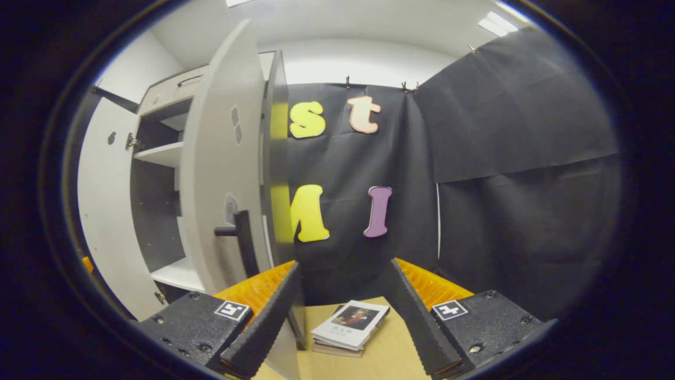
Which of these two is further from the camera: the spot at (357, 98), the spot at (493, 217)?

The spot at (357, 98)

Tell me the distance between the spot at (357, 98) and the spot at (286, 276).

42.4 inches

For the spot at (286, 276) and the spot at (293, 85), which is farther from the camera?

The spot at (293, 85)

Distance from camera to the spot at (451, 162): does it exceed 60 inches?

No

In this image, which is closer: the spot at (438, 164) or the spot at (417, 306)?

The spot at (417, 306)

